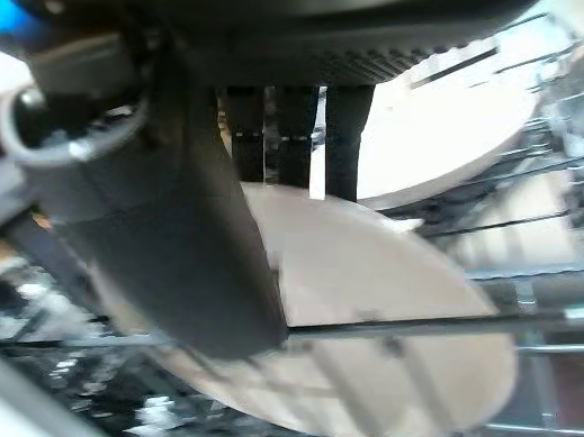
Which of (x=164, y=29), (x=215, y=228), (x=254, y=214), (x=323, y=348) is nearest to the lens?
(x=164, y=29)

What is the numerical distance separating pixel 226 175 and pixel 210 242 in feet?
0.05

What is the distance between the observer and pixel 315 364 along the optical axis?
0.521 feet

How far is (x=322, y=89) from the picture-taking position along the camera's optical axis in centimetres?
14.0

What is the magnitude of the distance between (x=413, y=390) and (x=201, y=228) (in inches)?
5.19

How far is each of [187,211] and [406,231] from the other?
7.0 centimetres

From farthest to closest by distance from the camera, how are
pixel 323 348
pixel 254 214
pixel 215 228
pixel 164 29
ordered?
pixel 323 348, pixel 254 214, pixel 215 228, pixel 164 29

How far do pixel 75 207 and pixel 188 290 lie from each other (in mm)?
28

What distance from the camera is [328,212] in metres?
0.11

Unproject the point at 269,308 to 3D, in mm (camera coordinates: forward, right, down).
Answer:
(100, -7, 27)

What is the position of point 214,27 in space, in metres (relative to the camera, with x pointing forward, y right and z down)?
(0.051, -0.012, -0.029)

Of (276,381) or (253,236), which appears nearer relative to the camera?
(253,236)

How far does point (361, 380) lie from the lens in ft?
0.51

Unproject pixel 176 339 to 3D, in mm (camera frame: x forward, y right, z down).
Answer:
(82, -29, 30)

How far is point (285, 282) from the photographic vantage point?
0.13m

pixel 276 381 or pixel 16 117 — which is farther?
pixel 276 381

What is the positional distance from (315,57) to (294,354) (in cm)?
13.2

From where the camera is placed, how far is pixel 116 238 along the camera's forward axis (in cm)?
5.9

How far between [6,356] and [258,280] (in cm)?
15.8

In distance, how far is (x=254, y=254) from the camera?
8.6cm

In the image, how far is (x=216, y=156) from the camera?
0.216ft

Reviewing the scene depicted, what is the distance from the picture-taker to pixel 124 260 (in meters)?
0.06

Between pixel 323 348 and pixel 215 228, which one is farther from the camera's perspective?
pixel 323 348
